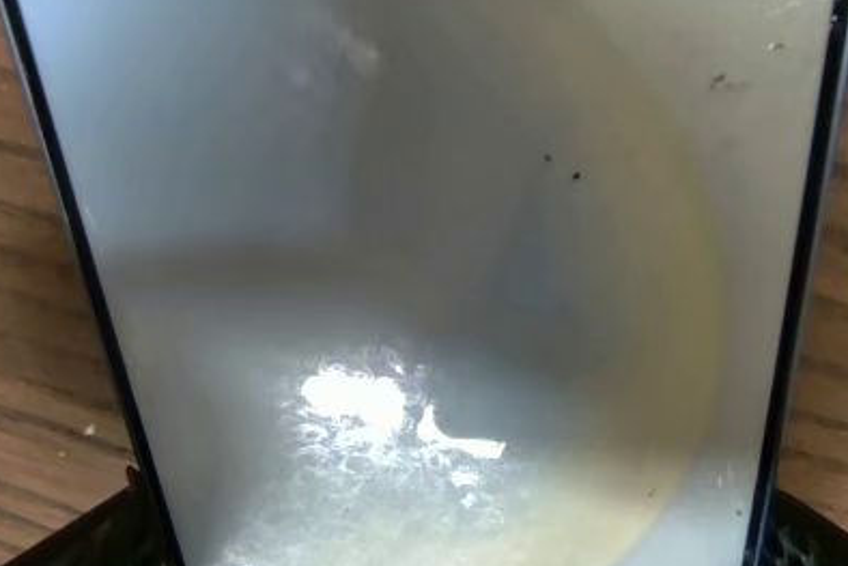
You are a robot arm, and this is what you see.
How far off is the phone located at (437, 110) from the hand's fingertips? 5.7 cm
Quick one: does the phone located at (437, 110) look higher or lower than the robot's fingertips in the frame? higher
